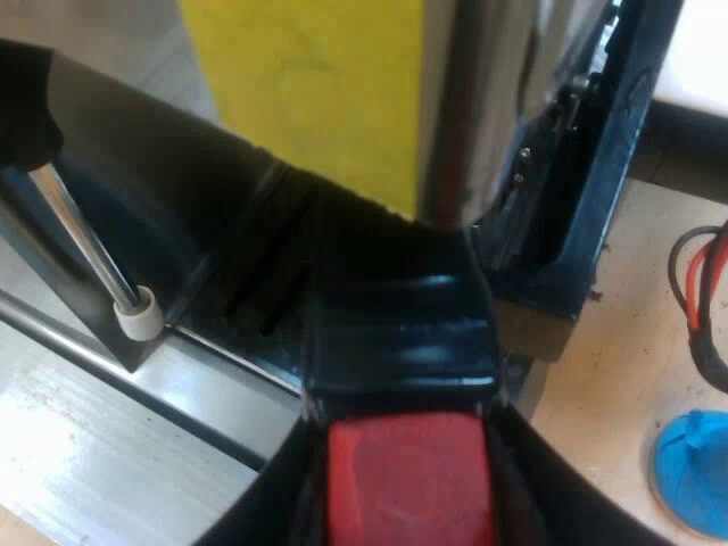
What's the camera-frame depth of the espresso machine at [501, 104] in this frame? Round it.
About 6 cm.

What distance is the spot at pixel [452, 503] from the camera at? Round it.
That's 8 cm.

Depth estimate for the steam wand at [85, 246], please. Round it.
I'd estimate 18 cm.

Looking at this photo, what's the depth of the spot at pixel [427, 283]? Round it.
The spot at pixel [427, 283] sits about 9 cm away.

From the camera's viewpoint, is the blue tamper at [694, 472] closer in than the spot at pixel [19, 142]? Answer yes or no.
No.

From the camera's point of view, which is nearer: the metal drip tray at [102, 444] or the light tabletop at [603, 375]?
The metal drip tray is closer.

